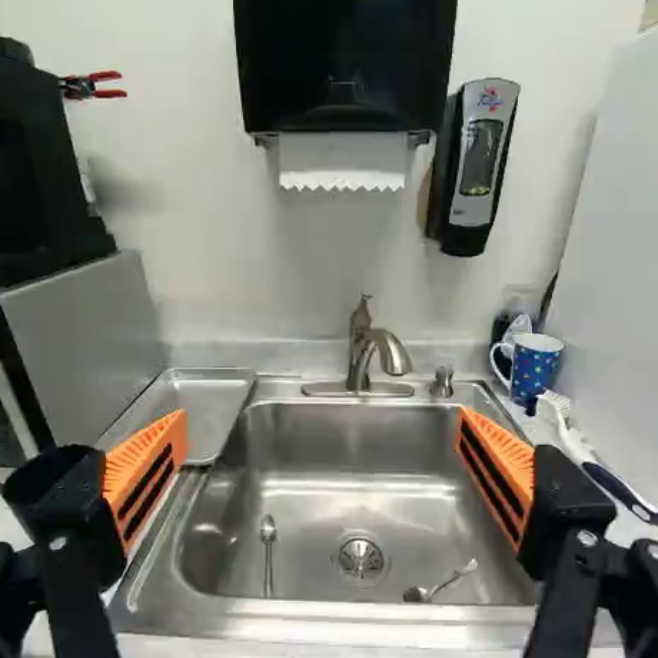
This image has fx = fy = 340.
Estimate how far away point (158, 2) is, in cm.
60.6
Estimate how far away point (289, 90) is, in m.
0.477
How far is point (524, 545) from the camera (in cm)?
12.0
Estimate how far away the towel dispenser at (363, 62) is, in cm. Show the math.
Physical size ≈ 29.1 cm
Edges: (238, 62), (449, 62)
Size in pixels = 449 − 238 = 211 px
Distance = focal length × physical size ÷ size in pixels = 340 × 29.1 ÷ 211 = 46.9 cm
